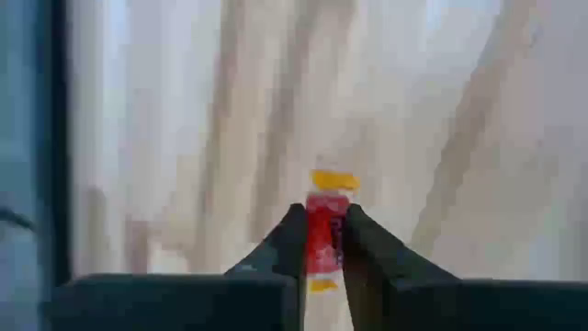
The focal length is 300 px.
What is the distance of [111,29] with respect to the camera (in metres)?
0.237

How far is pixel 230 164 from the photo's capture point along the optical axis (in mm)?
224

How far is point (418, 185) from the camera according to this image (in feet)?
0.603

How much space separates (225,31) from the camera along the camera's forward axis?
20.5 centimetres

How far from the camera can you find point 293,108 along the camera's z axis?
0.200m

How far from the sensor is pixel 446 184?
7.02 inches

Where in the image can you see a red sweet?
(322, 241)

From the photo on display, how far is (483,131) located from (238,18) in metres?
0.169

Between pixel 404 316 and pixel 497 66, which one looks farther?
pixel 497 66

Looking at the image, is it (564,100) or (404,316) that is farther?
(564,100)

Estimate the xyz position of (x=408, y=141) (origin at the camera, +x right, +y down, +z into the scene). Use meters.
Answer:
(0.068, -0.016, 0.181)

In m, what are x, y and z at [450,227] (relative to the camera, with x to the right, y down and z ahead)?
(0.095, 0.036, 0.182)

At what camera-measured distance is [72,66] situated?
0.852 ft

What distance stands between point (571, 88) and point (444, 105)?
59mm

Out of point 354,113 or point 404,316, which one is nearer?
point 404,316

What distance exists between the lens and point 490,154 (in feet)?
0.550

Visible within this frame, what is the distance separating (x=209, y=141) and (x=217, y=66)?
0.054 m

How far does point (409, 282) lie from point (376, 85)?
147mm
